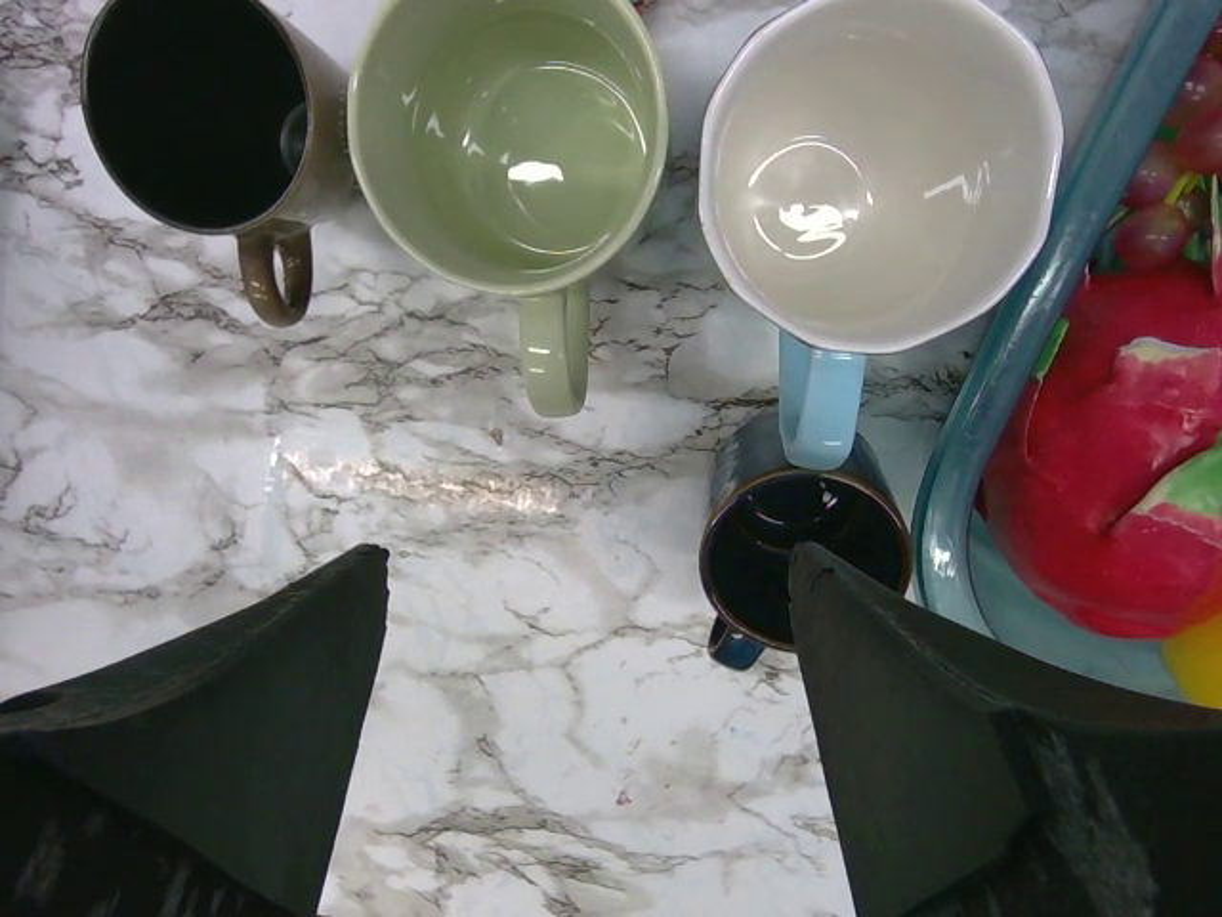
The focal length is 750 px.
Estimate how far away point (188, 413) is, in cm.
32.2
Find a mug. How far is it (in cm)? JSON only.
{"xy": [881, 148], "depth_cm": 23.5}
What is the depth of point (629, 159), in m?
0.278
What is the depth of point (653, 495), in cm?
31.4
